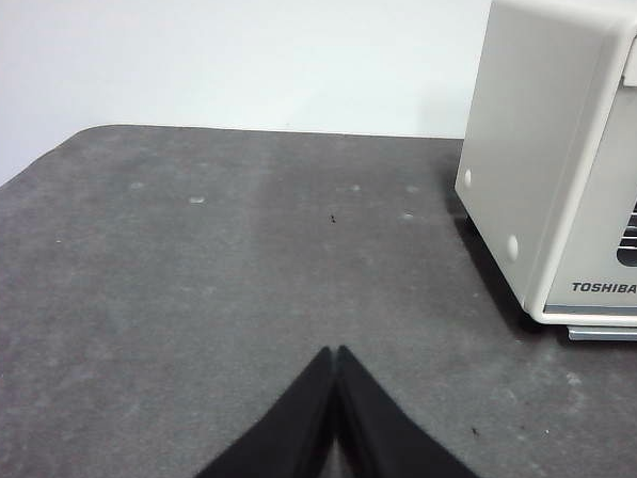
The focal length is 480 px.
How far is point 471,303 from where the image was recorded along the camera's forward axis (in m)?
0.37

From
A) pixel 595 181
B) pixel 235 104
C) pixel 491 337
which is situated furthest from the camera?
pixel 235 104

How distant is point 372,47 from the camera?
2.212 ft

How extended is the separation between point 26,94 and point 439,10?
0.59 meters

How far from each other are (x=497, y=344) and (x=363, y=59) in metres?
0.48

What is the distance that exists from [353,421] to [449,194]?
49.0cm

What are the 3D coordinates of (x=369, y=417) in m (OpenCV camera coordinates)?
(0.009, 0.031, 0.084)

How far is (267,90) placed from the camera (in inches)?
27.80

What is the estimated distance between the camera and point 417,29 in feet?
2.17

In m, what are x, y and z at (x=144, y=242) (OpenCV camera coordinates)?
(-0.153, 0.003, 0.435)

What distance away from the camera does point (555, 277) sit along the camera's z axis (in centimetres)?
29.4

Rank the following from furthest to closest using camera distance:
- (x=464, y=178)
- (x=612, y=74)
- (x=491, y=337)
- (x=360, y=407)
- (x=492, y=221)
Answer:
1. (x=464, y=178)
2. (x=492, y=221)
3. (x=491, y=337)
4. (x=612, y=74)
5. (x=360, y=407)

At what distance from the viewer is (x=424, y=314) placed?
35.5 centimetres

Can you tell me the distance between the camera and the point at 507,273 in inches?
13.51

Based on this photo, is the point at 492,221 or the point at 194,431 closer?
the point at 194,431

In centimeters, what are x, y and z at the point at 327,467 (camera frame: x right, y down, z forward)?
(0.4, 11.5, 24.4)

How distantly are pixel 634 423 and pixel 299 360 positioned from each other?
7.86 inches

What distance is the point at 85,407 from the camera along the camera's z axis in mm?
276

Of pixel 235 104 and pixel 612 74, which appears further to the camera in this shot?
pixel 235 104

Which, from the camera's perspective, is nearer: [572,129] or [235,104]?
[572,129]

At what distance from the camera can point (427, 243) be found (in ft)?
1.47

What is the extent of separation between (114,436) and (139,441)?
14 mm

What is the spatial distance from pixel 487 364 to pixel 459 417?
0.05 meters
